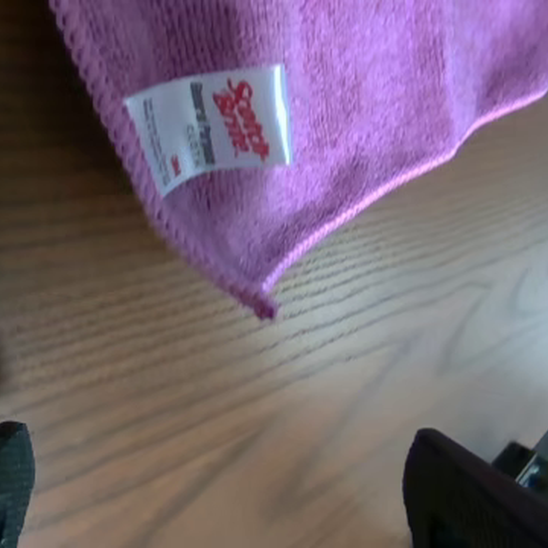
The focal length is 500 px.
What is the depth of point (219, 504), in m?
0.171
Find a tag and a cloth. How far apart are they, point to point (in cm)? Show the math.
Tag: pixel (209, 116), depth ~ 10.1 cm
Cloth: pixel (410, 69), depth ~ 16.0 cm
Offset across the image ~ 7.3 cm
Depth offset = 16.0 - 10.1 = 5.9 cm
Straight-line distance = sqrt(offset across the image**2 + depth offset**2) = sqrt(7.3**2 + 5.9**2) = 9.4 cm
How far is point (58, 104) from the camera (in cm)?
9.5
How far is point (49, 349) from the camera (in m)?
0.109
